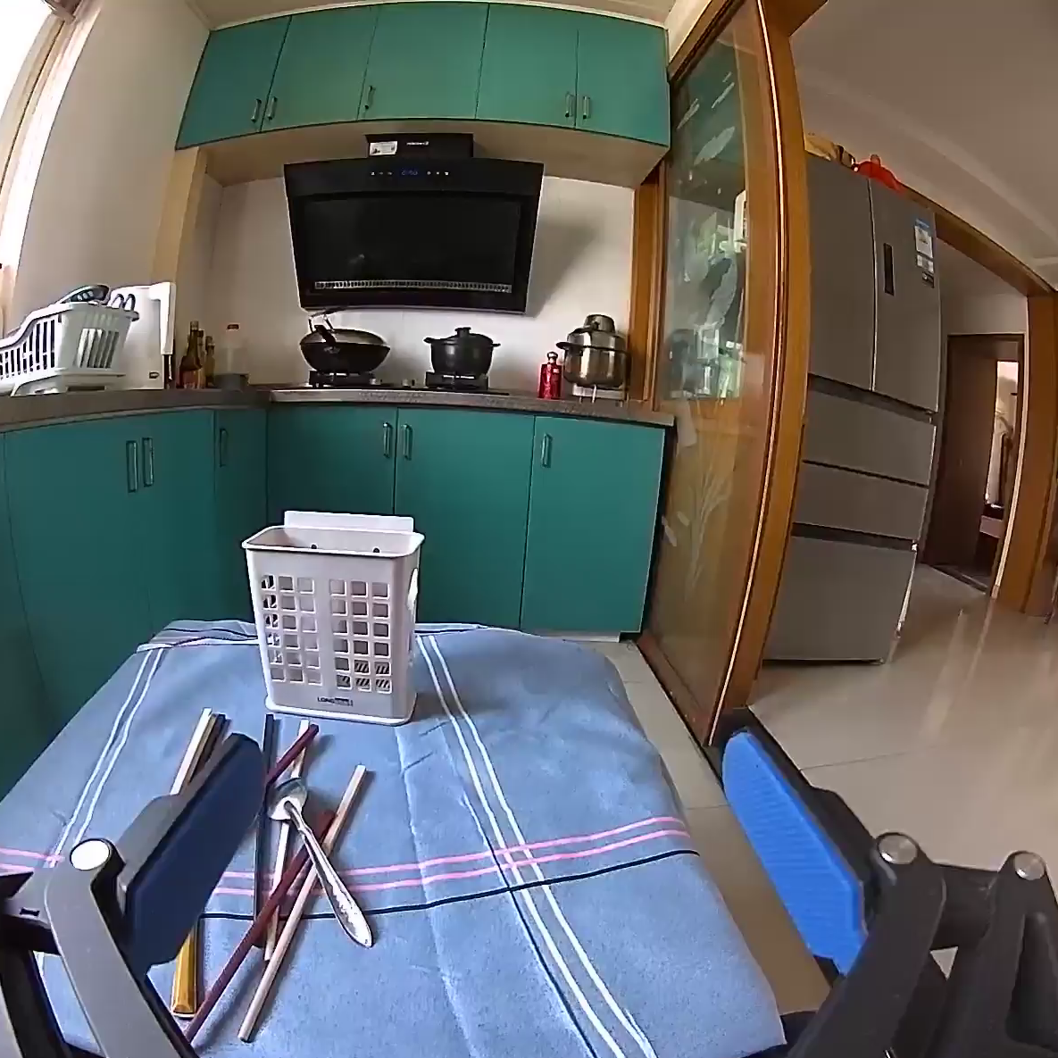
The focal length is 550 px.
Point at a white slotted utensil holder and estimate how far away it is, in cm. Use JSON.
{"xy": [340, 616], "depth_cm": 43.9}
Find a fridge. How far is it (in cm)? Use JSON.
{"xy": [862, 402], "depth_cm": 149.7}
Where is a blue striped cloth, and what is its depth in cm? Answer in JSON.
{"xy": [548, 894], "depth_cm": 30.0}
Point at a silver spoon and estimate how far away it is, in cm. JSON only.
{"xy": [317, 847], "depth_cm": 31.4}
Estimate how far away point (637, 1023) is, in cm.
20.7
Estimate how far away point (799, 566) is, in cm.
164.5
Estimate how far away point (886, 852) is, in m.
0.063
